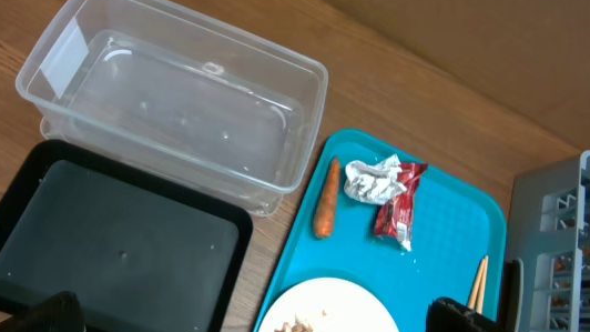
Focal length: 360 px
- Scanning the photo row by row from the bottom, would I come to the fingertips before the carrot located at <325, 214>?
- yes
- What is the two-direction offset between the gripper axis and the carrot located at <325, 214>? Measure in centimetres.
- right: 9.0 centimetres, then down: 17.1 centimetres
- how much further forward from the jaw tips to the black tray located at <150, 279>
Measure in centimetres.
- around 25.7 centimetres
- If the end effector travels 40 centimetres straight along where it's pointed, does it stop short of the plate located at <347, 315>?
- no
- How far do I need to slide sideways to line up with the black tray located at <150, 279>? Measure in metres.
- left: 0.124 metres
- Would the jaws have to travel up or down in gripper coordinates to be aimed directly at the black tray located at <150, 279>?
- down
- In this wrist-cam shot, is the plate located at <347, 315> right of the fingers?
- yes
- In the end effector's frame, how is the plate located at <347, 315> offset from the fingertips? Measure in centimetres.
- right: 11.5 centimetres, then down: 27.5 centimetres, then forward: 26.4 centimetres
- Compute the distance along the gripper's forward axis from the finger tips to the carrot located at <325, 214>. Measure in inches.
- around 13.3 inches
